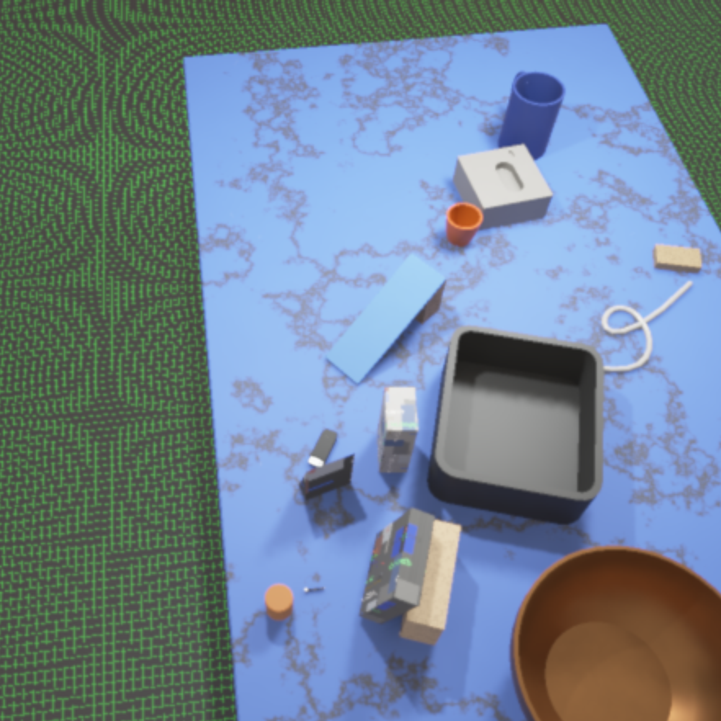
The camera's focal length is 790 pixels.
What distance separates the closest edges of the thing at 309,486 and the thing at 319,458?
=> 0.9 cm
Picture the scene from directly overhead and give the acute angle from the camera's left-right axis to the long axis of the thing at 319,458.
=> 68°
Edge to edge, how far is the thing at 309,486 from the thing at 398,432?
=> 3.3 cm
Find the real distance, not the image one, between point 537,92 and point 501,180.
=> 16.3 cm
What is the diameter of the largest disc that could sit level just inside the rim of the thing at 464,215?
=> 4.1 cm
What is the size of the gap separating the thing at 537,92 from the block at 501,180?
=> 1.5 cm
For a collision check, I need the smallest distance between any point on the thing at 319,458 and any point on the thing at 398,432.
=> 4.5 cm
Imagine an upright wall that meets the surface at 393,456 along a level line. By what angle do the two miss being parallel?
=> 0°
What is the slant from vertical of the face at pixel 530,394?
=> 90°
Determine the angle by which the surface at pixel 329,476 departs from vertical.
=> 0°
